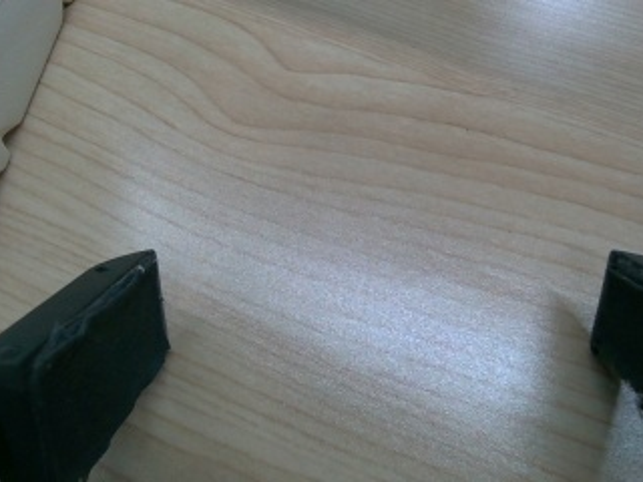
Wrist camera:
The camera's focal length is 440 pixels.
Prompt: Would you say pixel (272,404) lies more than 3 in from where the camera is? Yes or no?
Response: yes

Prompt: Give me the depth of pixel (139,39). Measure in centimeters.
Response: around 14.6 cm

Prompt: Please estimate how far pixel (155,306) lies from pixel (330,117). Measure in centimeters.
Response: around 7.6 cm

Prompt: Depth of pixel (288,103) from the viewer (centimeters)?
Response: around 13.2 cm

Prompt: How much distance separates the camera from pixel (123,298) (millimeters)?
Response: around 72 mm

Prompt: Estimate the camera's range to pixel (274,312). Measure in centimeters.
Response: around 10.4 cm

